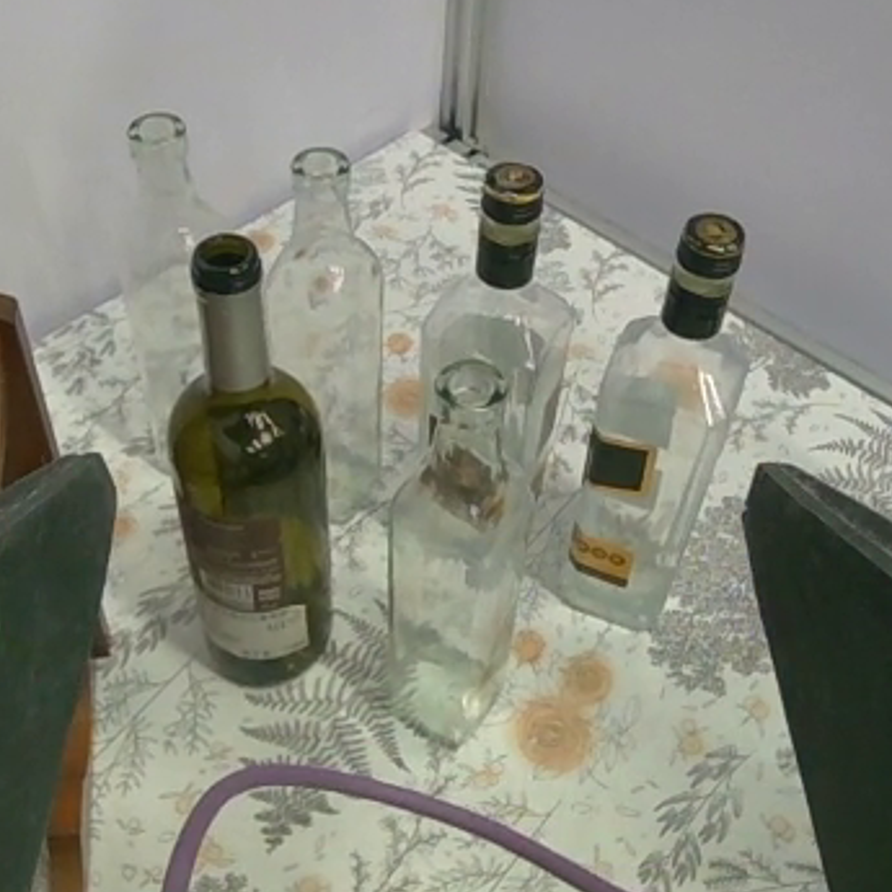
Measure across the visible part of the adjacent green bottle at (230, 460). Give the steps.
True span ≈ 6.8 cm
Edge pixels: (175, 467), (321, 450)
Apparent span = √((321 - 175)² + (467 - 450)²) = 147 px
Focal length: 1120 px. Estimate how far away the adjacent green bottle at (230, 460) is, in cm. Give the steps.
Depth = focal length × true span / apparent span = 1120 × 6.8 / 147 = 51.8 cm
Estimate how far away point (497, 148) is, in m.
1.07
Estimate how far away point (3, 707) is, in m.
0.11
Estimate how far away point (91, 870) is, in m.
0.56
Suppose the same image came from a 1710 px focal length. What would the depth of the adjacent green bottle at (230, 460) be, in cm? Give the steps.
Depth = focal length × true span / apparent span = 1710 × 6.8 / 147 = 79.1 cm
